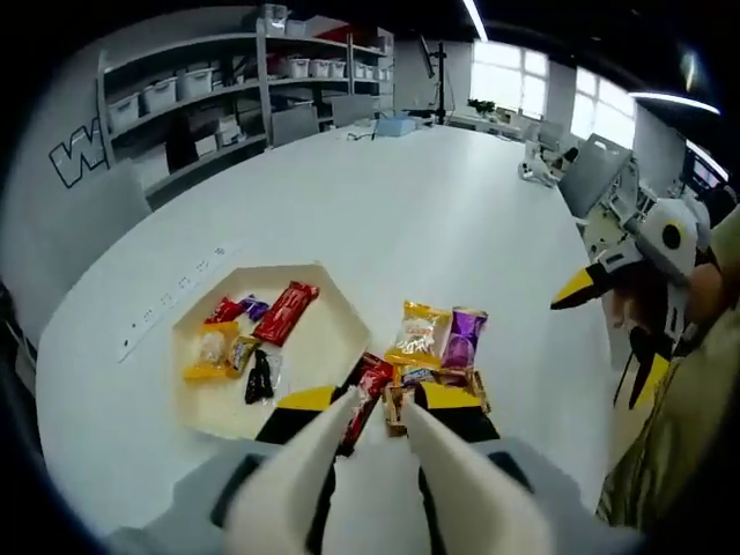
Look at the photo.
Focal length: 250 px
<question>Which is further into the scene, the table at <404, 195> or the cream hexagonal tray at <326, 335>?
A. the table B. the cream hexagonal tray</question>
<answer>A.</answer>
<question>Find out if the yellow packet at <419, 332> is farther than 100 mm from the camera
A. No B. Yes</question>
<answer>B.</answer>
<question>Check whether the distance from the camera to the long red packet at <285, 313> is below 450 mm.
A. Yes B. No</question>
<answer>A.</answer>
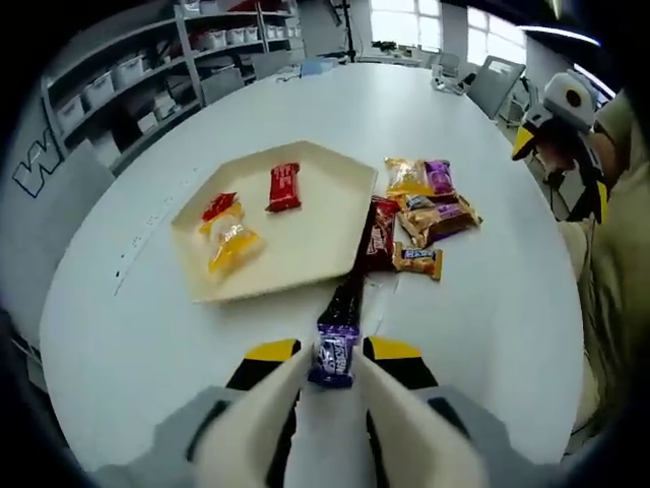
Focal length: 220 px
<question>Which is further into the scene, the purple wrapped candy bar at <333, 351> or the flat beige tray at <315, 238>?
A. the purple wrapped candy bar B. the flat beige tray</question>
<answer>B.</answer>
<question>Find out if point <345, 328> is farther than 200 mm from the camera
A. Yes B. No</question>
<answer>B.</answer>
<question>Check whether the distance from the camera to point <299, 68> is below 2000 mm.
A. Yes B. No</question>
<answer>A.</answer>
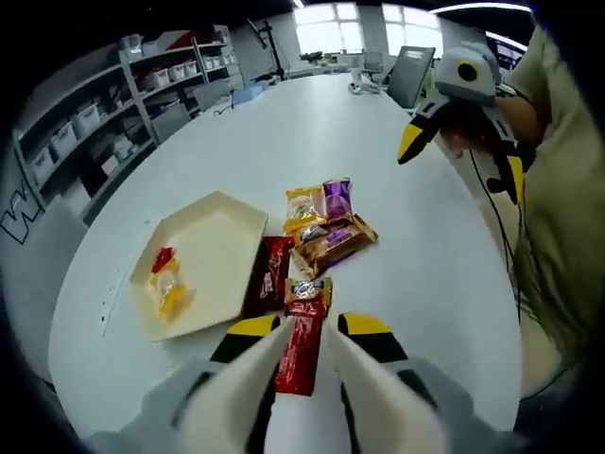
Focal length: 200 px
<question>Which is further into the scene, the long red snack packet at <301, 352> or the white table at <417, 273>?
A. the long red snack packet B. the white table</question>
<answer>B.</answer>
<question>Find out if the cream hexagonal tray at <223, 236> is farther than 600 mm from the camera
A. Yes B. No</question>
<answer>B.</answer>
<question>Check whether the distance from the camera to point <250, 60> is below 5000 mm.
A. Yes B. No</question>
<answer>A.</answer>
